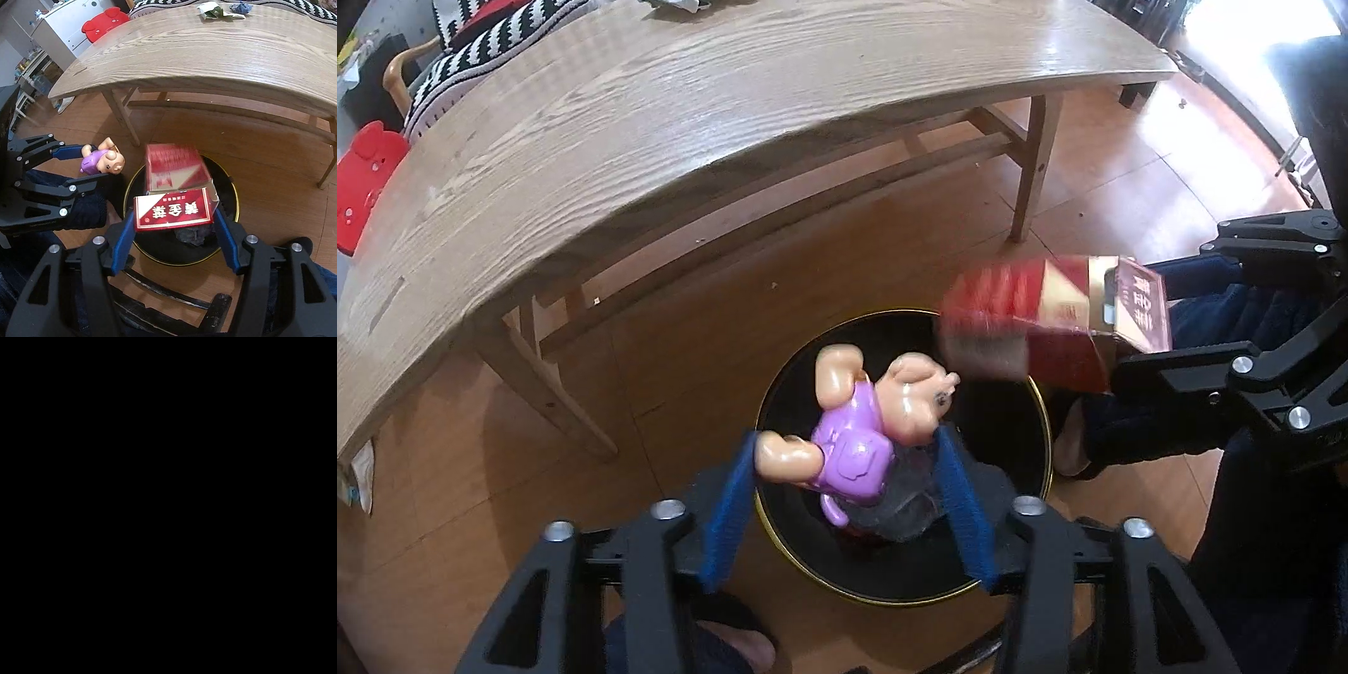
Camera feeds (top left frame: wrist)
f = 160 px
1. Is the red carton at pixel (175, 169) or the oval wooden table at pixel (227, 46) the nearer one? Use a full sentence.
Of the red carton at pixel (175, 169) and the oval wooden table at pixel (227, 46), the camera is closer to the red carton.
2. Could you estimate how far the point at (274, 233) is from the camera, in meters? Use a full sentence.
From where the picture was taken, the point at (274, 233) is about 0.411 m away.
3. How far away from the viewer does the point at (189, 207) sit, in meters? Use a full sentence.
By my estimate, the point at (189, 207) is 0.108 m from the camera.
4. Depth of the point at (211, 102) from the viewer, in meters? Use a full sentence.
In this image, the depth of the point at (211, 102) is roughly 0.686 m.
5. please estimate depth for the point at (281, 208)
In meters, please. Use a full sentence.
Seen from the camera, the point at (281, 208) lies at a depth of 0.431 m.
6. How far away does the point at (220, 108) sit from the point where this was shot, in meters? Use a full sentence.
The camera sees the point at (220, 108) at a depth of 0.390 m.
